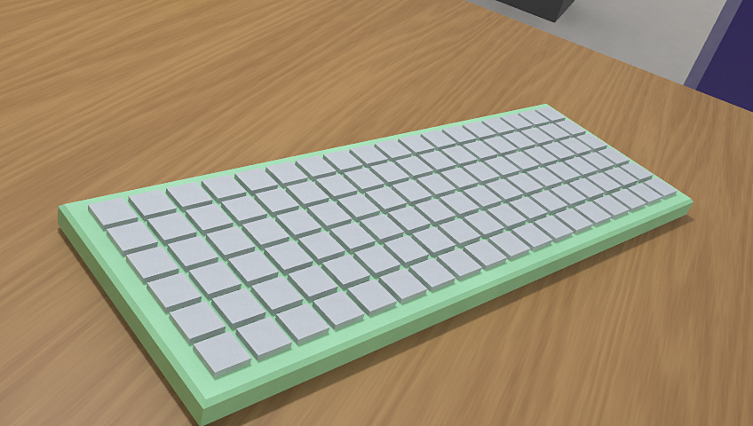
The camera sees the keyboard at (353, 246) at a depth of 369 mm.
Between the surface at (49, 355) and the surface at (48, 156), the one closer to the camera is the surface at (49, 355).
The picture puts the surface at (217, 164) at a depth of 428 mm.
Relative to the camera, the surface at (88, 252) sits at a depth of 332 mm.
Measured from the camera, the surface at (515, 283) sits behind the surface at (241, 357) by 98 mm.
Going straight from the keyboard at (353, 246) to the surface at (241, 357) covers 92 mm.
In camera coordinates, the surface at (527, 108) has a depth of 555 mm.
The Euclidean distance from the surface at (527, 108) to the surface at (515, 283) measures 200 mm.
